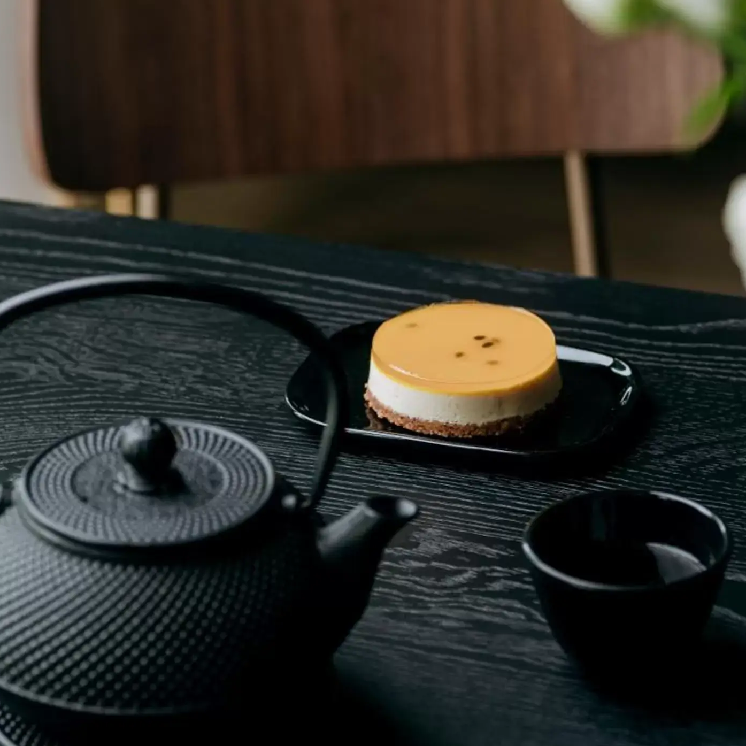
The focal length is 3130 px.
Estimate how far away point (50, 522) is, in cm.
112.3
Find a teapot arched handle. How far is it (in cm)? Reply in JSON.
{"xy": [146, 286], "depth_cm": 114.0}
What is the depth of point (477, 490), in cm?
131.9
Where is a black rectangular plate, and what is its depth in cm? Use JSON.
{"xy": [529, 452], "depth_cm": 132.4}
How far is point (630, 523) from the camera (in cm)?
123.3
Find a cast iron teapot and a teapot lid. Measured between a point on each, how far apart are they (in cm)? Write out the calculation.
Cast iron teapot: pixel (154, 550), depth ≈ 111.4 cm
Teapot lid: pixel (146, 485), depth ≈ 113.5 cm
Gap in the image plane ≈ 2.1 cm
Depth gap = 113.5 − 111.4 = 2.1 cm
Straight-line distance = √(gap in the image plane² + depth gap²) = √(2.1² + 2.1²) = 3.0 cm
